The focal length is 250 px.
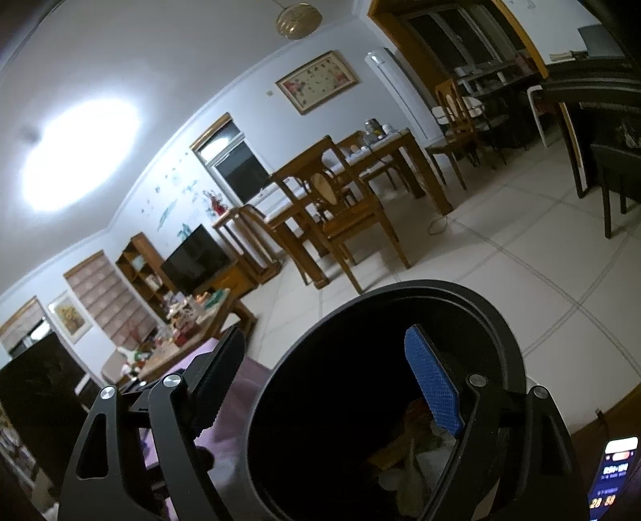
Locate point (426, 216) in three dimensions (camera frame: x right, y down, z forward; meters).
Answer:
(0.969, -0.484, 2.124)

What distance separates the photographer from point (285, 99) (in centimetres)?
298.6

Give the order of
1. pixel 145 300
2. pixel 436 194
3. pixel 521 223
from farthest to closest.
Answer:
pixel 145 300 > pixel 436 194 > pixel 521 223

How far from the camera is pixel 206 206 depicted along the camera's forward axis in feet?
11.960

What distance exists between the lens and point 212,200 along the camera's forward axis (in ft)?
10.668

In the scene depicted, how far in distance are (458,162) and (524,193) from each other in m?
1.573

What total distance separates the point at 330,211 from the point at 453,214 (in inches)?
42.95

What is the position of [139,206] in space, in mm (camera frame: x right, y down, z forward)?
(-3358, -1147, 3566)

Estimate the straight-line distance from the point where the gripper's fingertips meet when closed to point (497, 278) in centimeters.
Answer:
132.3

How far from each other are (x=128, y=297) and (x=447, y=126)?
5922 mm

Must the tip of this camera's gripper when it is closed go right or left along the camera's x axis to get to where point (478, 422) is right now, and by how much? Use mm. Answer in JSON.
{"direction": "right", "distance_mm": 44}

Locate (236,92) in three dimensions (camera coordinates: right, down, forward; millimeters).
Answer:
(-1278, -2651, 2896)

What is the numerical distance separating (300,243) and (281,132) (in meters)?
2.077

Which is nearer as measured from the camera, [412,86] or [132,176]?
[412,86]

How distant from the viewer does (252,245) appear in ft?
11.595

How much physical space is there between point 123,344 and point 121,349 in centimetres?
22.1

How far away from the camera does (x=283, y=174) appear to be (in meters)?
1.404

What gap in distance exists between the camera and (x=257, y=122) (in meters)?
3.133

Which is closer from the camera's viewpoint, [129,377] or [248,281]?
[129,377]

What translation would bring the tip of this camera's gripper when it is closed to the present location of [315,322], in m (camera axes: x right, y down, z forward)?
(-0.050, 0.369, 1.752)

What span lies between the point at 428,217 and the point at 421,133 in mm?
1631

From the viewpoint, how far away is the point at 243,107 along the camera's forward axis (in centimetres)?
301.3

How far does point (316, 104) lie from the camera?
118.72 inches

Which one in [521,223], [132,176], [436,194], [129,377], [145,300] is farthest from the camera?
[145,300]

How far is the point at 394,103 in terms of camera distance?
2946 millimetres

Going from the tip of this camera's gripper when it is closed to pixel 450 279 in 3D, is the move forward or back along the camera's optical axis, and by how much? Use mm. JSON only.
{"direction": "forward", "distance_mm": 1190}

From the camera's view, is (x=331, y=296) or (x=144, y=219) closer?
(x=331, y=296)
